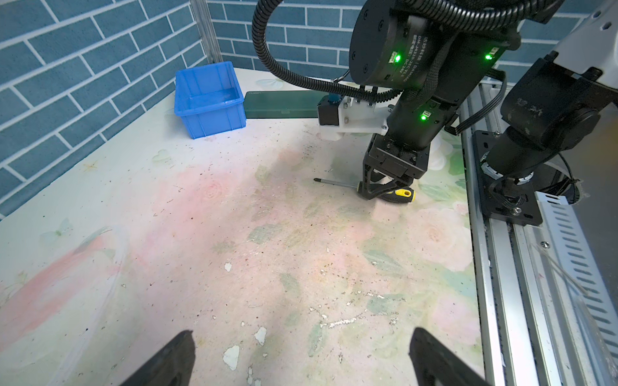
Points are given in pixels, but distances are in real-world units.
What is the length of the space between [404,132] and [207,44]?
0.738m

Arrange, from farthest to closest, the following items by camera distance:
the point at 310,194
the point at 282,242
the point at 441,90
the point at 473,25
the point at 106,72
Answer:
1. the point at 106,72
2. the point at 310,194
3. the point at 282,242
4. the point at 441,90
5. the point at 473,25

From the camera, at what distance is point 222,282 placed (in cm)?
27.1

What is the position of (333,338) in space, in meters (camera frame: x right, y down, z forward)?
(0.026, 0.148, 0.232)

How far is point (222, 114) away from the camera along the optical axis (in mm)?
441

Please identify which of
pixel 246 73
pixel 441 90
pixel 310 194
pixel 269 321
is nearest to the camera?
pixel 441 90

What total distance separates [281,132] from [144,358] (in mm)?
390

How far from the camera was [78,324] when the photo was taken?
0.244m

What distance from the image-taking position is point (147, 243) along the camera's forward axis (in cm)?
30.8

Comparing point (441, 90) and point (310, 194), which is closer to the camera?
point (441, 90)

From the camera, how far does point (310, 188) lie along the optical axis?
363mm

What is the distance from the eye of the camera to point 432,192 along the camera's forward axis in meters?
0.354

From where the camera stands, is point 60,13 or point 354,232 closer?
point 354,232

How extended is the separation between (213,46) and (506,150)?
0.803 m

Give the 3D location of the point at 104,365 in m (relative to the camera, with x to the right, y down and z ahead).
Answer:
(-0.219, 0.173, 0.220)

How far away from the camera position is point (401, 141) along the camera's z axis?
0.851 ft

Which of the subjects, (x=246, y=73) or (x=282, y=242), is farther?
(x=246, y=73)

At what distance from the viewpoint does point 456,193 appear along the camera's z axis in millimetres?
353

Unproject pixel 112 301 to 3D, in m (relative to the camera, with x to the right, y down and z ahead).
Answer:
(-0.245, 0.126, 0.260)

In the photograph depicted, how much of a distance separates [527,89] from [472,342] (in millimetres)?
268

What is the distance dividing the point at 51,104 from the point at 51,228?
0.232 meters

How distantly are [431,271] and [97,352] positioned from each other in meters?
0.397

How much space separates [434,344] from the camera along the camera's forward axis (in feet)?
0.256
